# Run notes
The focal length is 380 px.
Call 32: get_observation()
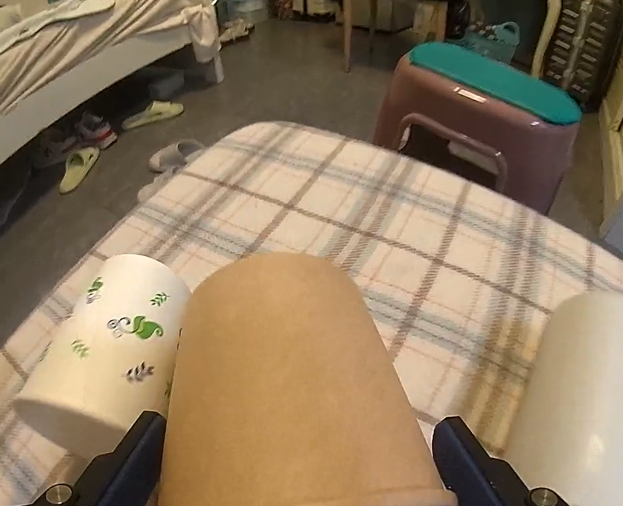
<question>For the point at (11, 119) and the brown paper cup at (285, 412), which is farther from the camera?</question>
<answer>The point at (11, 119).</answer>
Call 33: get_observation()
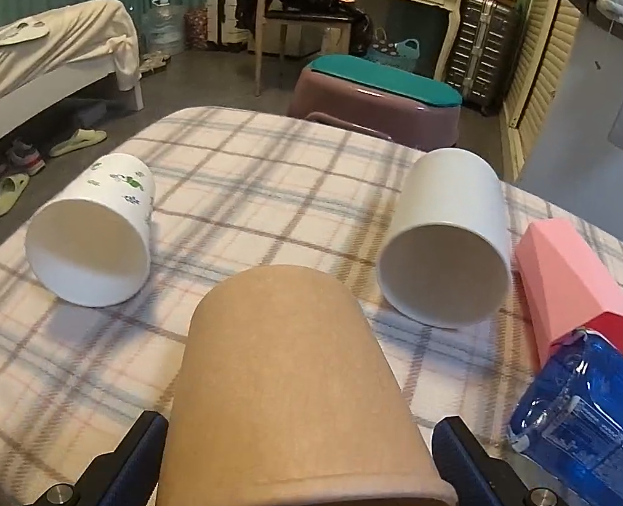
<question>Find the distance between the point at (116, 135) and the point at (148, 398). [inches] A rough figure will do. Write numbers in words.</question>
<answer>Sixty-three inches.</answer>
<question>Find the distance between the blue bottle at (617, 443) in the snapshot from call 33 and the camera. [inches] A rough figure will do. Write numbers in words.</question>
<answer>Four inches.</answer>
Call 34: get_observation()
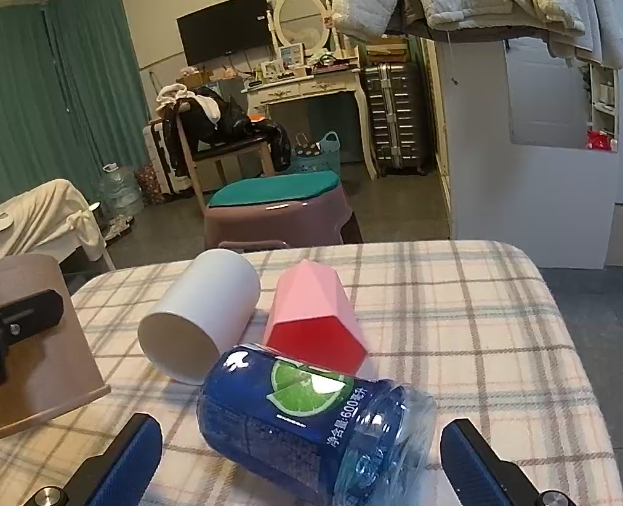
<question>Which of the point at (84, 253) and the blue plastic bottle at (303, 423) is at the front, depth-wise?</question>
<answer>The blue plastic bottle at (303, 423).</answer>
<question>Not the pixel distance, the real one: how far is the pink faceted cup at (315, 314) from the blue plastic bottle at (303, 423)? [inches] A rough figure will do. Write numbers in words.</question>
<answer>Three inches.</answer>
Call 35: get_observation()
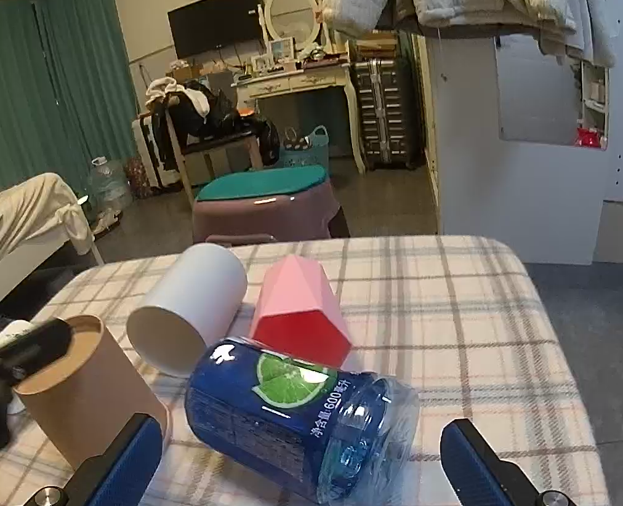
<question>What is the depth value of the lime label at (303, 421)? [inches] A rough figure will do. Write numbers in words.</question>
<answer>Six inches.</answer>
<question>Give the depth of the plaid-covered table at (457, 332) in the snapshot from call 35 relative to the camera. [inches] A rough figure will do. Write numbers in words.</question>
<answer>Ten inches.</answer>
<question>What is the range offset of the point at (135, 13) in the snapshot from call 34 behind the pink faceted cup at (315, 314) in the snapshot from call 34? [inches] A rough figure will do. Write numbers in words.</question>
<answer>Ninety-one inches.</answer>
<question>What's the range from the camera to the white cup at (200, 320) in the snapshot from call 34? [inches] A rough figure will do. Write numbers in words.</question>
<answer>Ten inches.</answer>
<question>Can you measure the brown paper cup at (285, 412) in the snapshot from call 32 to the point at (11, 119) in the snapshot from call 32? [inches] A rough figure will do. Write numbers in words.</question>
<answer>Fifty-one inches.</answer>
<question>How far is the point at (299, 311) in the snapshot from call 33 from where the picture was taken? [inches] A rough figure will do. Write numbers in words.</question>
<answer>Four inches.</answer>
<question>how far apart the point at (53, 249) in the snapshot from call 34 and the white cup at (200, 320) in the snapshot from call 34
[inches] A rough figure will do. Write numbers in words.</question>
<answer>Sixty-four inches.</answer>
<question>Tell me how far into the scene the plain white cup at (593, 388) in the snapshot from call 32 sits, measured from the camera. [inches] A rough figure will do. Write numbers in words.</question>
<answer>Four inches.</answer>
